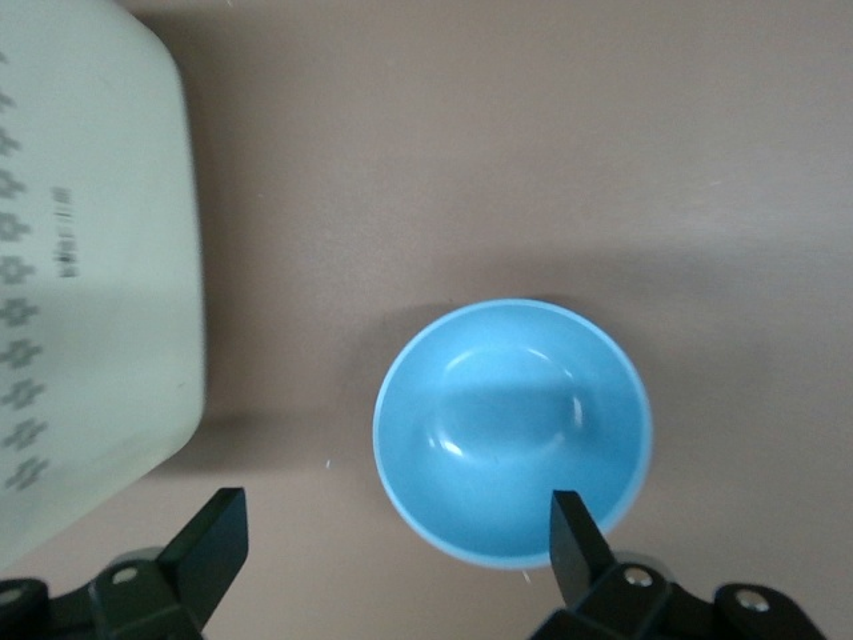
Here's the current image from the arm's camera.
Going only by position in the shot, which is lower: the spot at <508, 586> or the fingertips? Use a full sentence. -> In the shot, the spot at <508, 586> appears lower than the fingertips.
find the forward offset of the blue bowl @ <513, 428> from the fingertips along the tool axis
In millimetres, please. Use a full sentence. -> The approach depth from the fingertips to the blue bowl @ <513, 428> is about 129 mm.
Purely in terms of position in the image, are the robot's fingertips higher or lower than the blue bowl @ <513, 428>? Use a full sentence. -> In the image, the robot's fingertips appear lower than the blue bowl @ <513, 428>.
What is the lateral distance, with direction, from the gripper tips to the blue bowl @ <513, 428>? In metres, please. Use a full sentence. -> Centering the tool tip on the blue bowl @ <513, 428> calls for a sideways translation of 0.057 m right.
